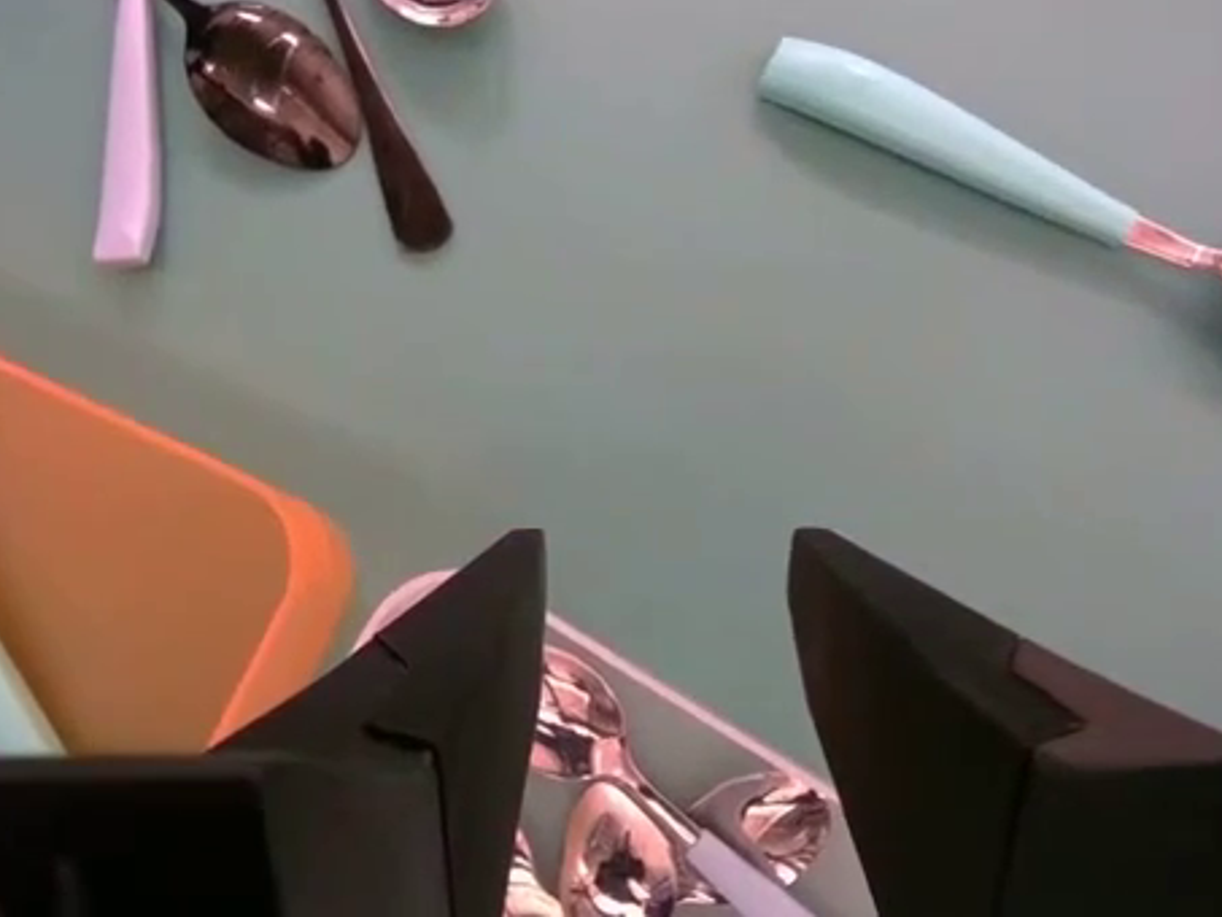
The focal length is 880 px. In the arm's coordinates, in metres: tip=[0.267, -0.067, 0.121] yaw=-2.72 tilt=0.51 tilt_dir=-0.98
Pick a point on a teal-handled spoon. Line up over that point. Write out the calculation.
Teal-handled spoon: at (1042, 184)
Going straight down, the gripper lands at: (695, 571)
Offset right in the image ≈ 0.098 m
Offset up in the image ≈ 0.108 m
Image right, in the arm's axes = (cos(yaw), sin(yaw)) = (cos(-2.72), sin(-2.72)) = (-0.912, -0.409)
Image up, in the arm's axes = (-sin(yaw), cos(yaw)) = (0.409, -0.912)
Move = offset right × image right + offset up × image up = 0.098 × (-0.912, -0.409) + 0.108 × (0.409, -0.912) = (-0.045, -0.139) m
Goal = tip + move = (0.267, -0.067) + (-0.045, -0.139) = (0.222, -0.206) m
Length of the move = √((-0.045)² + (-0.139)²) = 0.146 m
Lined up to begin with (within 0.02 m)? 0.146 ≥ 0.02, so no
